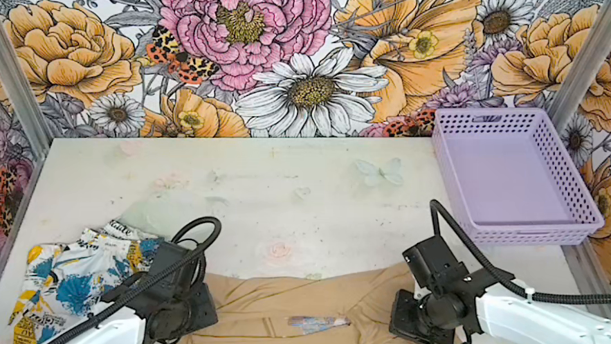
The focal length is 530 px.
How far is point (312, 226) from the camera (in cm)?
109.4
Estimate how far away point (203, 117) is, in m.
1.233
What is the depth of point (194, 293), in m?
0.822
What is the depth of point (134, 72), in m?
1.130
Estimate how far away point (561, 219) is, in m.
1.106
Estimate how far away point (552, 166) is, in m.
1.151
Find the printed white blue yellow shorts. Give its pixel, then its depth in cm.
(64, 286), 96.0 cm
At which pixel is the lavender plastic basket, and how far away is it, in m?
(494, 163), 1.213 m
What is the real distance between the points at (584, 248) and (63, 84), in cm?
117.4
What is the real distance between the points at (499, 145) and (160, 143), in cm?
80.0
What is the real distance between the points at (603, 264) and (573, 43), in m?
0.456
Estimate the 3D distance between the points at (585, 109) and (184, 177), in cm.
88.3
